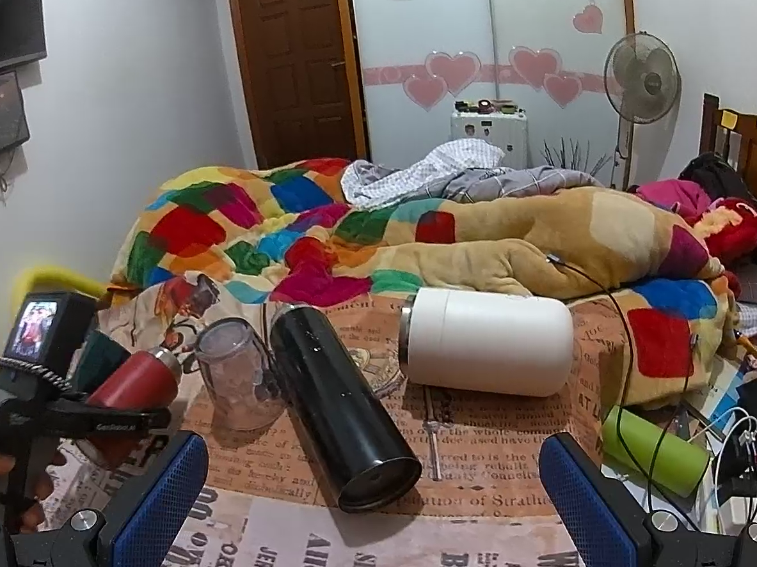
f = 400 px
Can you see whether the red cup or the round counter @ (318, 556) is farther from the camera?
the red cup

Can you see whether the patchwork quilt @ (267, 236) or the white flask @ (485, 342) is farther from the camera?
the patchwork quilt

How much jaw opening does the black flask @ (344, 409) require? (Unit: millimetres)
66 millimeters

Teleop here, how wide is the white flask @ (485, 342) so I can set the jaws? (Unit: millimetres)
80 millimeters

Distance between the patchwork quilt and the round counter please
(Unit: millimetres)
778 millimeters

